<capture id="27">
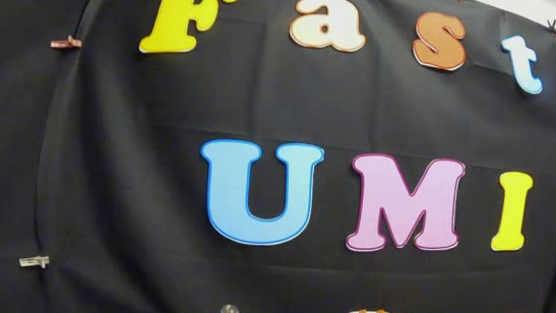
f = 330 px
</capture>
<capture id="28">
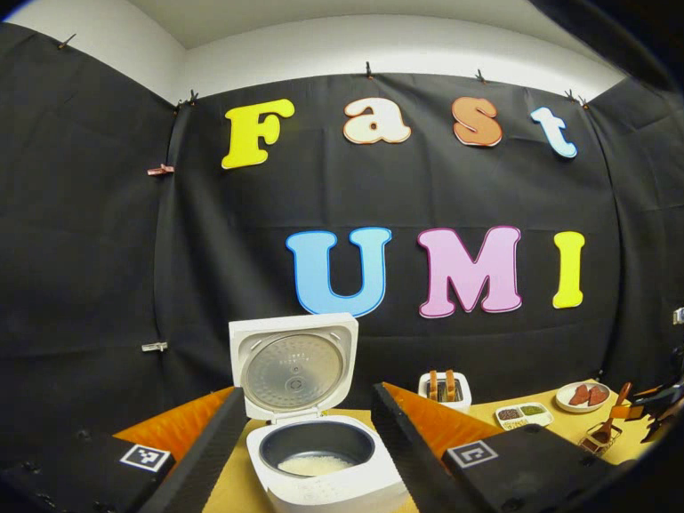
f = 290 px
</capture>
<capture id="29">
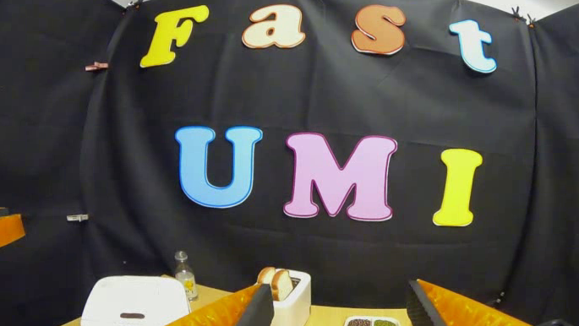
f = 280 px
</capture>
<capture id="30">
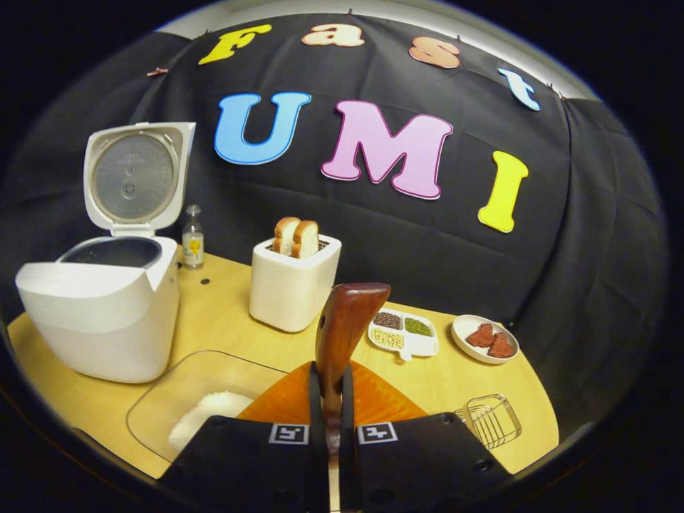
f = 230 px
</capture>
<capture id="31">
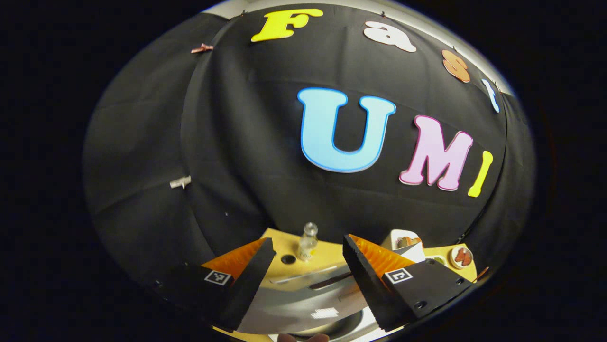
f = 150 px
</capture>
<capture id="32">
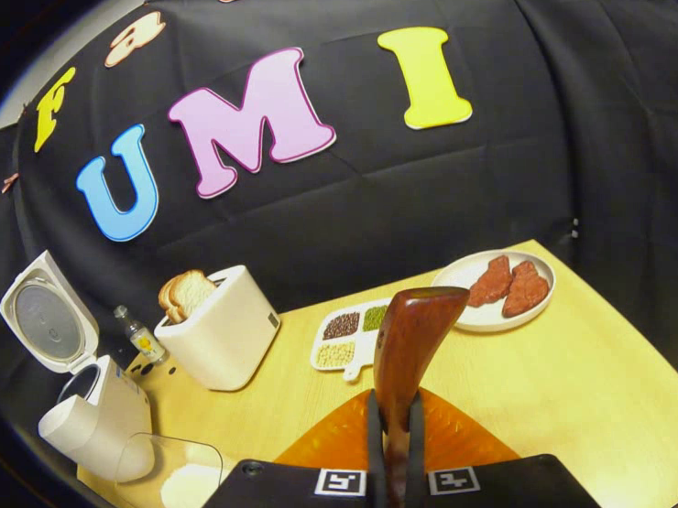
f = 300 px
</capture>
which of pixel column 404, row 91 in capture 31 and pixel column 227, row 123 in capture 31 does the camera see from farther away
pixel column 227, row 123 in capture 31

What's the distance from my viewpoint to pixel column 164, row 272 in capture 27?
841 mm

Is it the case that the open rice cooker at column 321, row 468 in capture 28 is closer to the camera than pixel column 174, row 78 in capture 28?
yes

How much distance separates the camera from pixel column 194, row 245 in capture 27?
857 mm

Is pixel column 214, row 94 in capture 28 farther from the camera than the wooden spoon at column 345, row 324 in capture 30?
yes

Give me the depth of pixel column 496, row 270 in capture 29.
758 mm

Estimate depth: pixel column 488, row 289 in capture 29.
760 mm

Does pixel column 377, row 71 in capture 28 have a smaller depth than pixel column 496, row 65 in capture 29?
no

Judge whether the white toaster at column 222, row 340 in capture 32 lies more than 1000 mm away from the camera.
no

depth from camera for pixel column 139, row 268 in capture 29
918 mm

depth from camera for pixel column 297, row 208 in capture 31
612 mm

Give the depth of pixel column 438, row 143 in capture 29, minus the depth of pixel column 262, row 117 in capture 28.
-149 mm

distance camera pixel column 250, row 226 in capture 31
721 mm

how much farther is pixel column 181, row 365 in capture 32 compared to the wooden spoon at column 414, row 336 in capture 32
343 mm

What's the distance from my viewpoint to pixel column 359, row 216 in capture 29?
855 mm

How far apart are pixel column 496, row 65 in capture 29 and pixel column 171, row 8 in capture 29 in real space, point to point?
1412 mm

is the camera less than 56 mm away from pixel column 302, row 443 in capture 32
no

